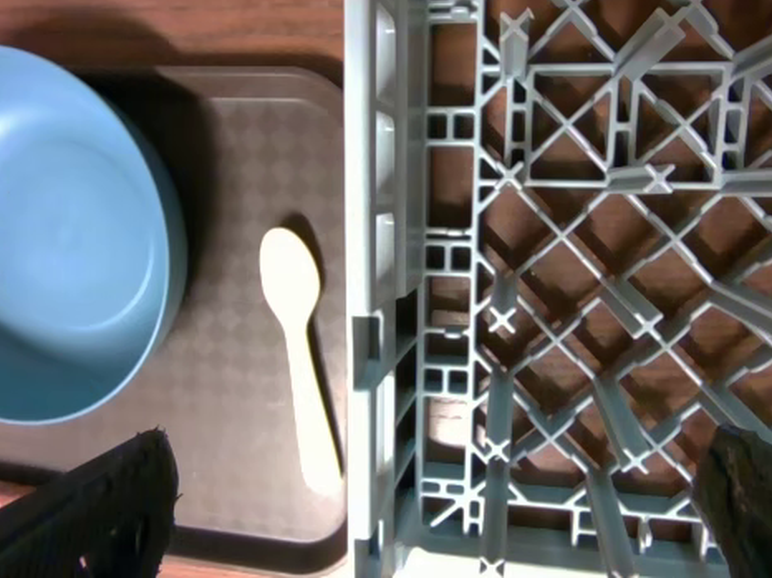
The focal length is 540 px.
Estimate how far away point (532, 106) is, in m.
0.261
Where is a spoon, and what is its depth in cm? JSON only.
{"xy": [289, 265], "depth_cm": 29.8}
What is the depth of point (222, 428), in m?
0.335
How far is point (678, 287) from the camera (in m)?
0.276
